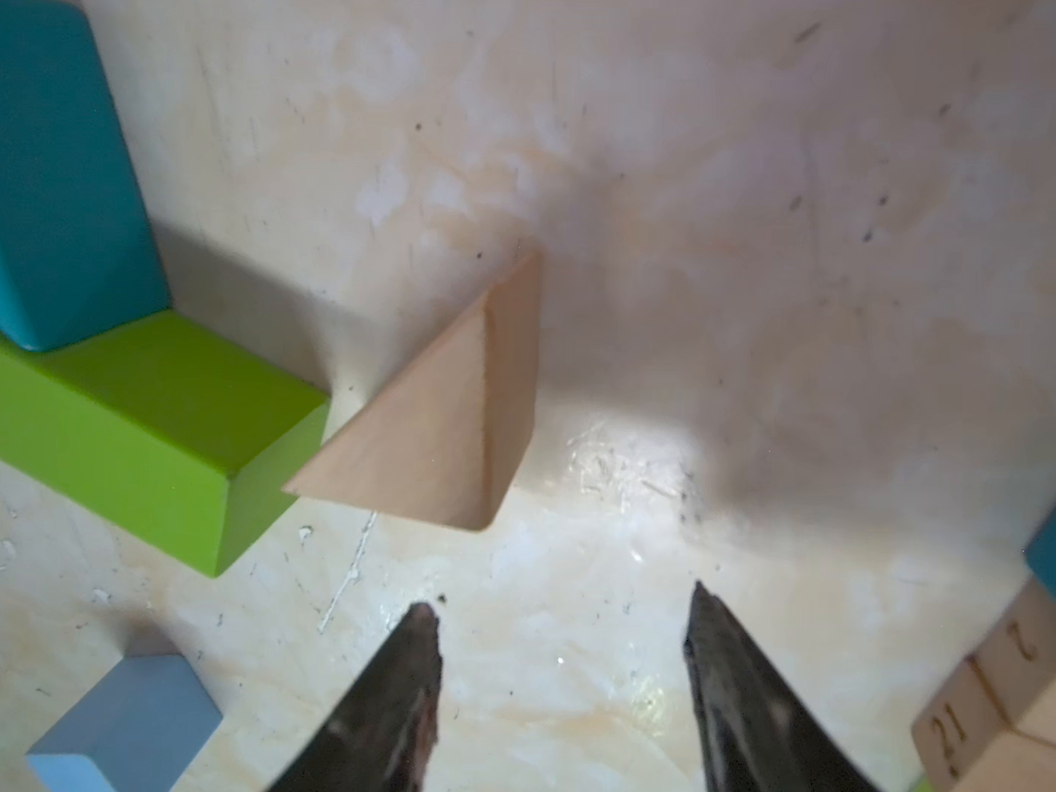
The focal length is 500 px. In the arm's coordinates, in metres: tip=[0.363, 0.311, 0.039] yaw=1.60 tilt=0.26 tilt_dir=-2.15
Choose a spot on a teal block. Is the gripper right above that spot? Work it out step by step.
Teal block: at (2, 183)
Going straight down, the gripper lands at: (589, 539)
Offset right in the image ~ -0.107 m
Offset up in the image ~ 0.073 m
Image right, in the arm's axes = (cos(yaw), sin(yaw)) = (cos(1.60), sin(1.60)) = (-0.029, 1.000)
Image up, in the arm's axes = (-sin(yaw), cos(yaw)) = (-1.000, -0.029)
Move = offset right * image right + offset up * image up = -0.107 * (-0.029, 1.000) + 0.073 * (-1.000, -0.029) = (-0.070, -0.109) m
Target = tip + move = (0.363, 0.311) + (-0.070, -0.109) = (0.293, 0.202) m
Distance to move = sqrt((-0.070)**2 + (-0.109)**2) = 0.130 m
Lined up (within 0.02 m)? 0.130 >= 0.02, so no
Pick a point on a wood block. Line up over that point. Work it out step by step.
Wood block: at (146, 419)
Going straight down, the gripper lands at: (589, 539)
Offset right in the image ~ -0.083 m
Offset up in the image ~ 0.032 m
Image right, in the arm's axes = (cos(yaw), sin(yaw)) = (cos(1.60), sin(1.60)) = (-0.029, 1.000)
Image up, in the arm's axes = (-sin(yaw), cos(yaw)) = (-1.000, -0.029)
Move = offset right * image right + offset up * image up = -0.083 * (-0.029, 1.000) + 0.032 * (-1.000, -0.029) = (-0.030, -0.084) m
Target = tip + move = (0.363, 0.311) + (-0.030, -0.084) = (0.333, 0.227) m
Distance to move = sqrt((-0.030)**2 + (-0.084)**2) = 0.089 m
Lined up before the move (within 0.02 m)? 0.089 >= 0.02, so no
